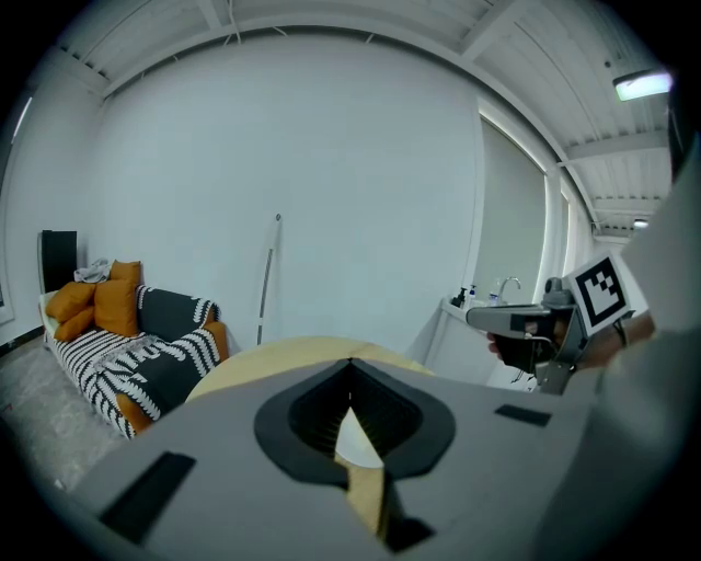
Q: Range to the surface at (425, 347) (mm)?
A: 1029
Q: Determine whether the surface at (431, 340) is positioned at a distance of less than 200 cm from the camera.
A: yes
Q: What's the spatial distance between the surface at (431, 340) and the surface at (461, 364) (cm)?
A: 26.6
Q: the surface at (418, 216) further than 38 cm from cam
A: yes
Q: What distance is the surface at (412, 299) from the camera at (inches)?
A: 37.0
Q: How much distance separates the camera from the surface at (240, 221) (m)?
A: 0.725
